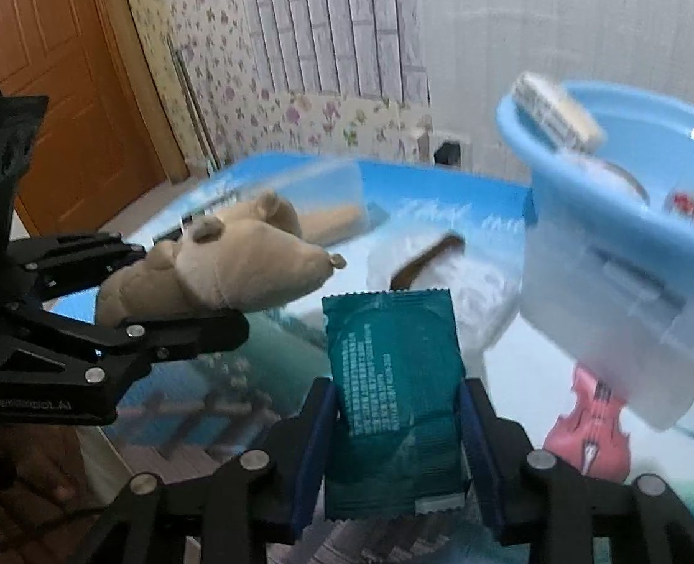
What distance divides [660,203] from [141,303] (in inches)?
14.65

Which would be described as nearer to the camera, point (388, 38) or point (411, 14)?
point (411, 14)

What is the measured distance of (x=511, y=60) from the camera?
2.064 ft

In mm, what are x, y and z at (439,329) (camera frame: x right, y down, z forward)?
(33, 17, 132)

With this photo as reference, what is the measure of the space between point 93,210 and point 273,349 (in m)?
2.182

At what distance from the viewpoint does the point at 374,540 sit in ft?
0.438

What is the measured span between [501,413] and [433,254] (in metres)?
0.094

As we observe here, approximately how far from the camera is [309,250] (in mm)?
149

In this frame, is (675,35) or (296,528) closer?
(296,528)

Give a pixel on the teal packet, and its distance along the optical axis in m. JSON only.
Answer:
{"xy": [396, 397], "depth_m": 0.114}

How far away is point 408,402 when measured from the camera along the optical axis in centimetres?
11.2

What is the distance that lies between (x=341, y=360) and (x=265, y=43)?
1233mm

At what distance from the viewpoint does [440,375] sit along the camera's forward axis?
11.8cm

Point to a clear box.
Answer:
(620, 304)

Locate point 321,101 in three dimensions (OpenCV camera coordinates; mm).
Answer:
(-88, -539, 1059)

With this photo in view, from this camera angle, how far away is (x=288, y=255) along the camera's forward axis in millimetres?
146

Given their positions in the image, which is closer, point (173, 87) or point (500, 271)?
point (500, 271)

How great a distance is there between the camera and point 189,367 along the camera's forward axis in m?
0.228

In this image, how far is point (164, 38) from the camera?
4.457ft
